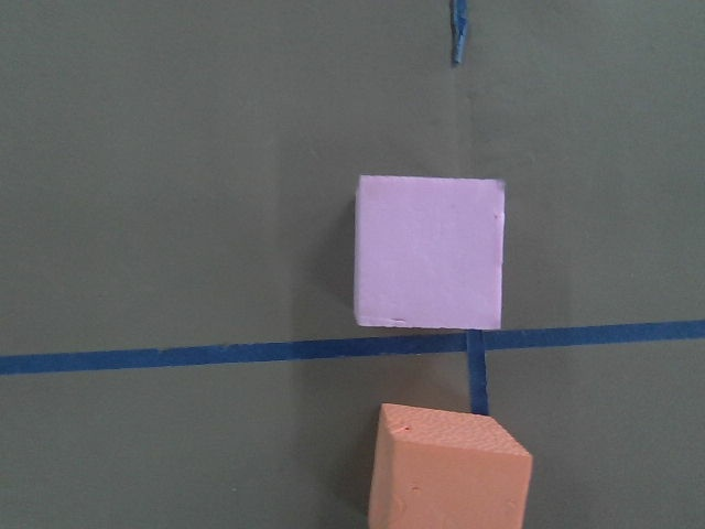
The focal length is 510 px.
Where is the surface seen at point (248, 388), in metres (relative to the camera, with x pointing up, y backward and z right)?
(-0.067, -0.284, -0.058)

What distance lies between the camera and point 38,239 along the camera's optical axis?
0.285m

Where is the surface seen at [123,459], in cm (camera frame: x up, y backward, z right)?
(-10.5, -28.1, -12.6)

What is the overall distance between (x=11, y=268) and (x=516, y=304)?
283 mm

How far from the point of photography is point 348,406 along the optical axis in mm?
286

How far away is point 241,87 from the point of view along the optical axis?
0.287 metres

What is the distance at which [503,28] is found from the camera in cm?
28.9

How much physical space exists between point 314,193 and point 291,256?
0.038 meters

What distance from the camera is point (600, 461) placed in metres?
0.286

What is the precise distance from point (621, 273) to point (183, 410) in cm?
25.7

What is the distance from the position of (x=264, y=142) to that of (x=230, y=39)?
0.201ft

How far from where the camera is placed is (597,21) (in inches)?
11.44

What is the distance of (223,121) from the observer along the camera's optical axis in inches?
11.29

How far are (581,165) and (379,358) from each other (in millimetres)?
157

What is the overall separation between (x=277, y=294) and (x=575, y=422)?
7.15 inches

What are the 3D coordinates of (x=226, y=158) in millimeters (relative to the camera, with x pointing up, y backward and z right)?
(61, -287, -71)

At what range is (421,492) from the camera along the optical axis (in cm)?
21.1

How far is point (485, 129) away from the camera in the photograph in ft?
0.945
